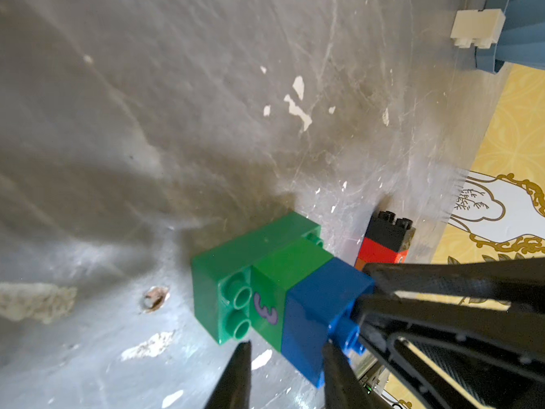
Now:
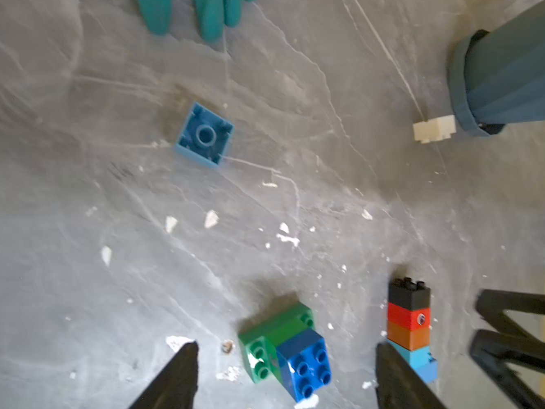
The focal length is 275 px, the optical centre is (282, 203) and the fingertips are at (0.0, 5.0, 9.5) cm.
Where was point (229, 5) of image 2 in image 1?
out of view
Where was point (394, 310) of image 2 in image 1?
[371, 248]
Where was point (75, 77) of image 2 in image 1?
out of view
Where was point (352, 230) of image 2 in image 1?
[368, 132]
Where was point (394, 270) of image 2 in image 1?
[380, 200]
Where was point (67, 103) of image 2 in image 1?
out of view
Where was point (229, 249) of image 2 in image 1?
[191, 86]
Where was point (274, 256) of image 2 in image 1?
[271, 137]
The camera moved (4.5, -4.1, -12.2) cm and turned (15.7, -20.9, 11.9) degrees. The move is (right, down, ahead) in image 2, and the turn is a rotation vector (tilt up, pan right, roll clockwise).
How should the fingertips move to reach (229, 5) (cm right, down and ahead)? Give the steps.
In image 1: out of view, so can't triangulate
Depth ≈ 19.9 cm
Right of the camera ≈ -3.8 cm
Down from the camera ≈ -13.4 cm
Offset = (right, down, depth) - fingertips = (-3.8, -13.4, 19.9) - (0.0, 5.0, 9.5) = (-3.8, -18.4, 10.4) cm
Between the fingers? no
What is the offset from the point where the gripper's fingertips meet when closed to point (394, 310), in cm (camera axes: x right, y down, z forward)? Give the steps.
In image 1: (371, 248)
Lens distortion: small
With the camera's turn undone = (371, 248) rotated by (-15.7, 20.9, -11.9) degrees = (540, 314)
Shift in x = 540 - 394 = 146 px
Pixels from centre = 540 - 282 = 258 px
Depth = (focal length · move right - pixels from centre · move ahead) / shift = (275 · 4.5 - 258 · (-12.2)) / 146 = (1237.5 - (-3147.6)) / 146 = 4385.1 / 146 = 30.0 cm
Right of the camera ≈ 12.3 cm
Down from the camera ≈ 11.0 cm
Offset = (right, down, depth) - fingertips = (12.3, 11.0, 30.0) - (0.0, 5.0, 9.5) = (12.3, 6.0, 20.5) cm
Between the fingers? no
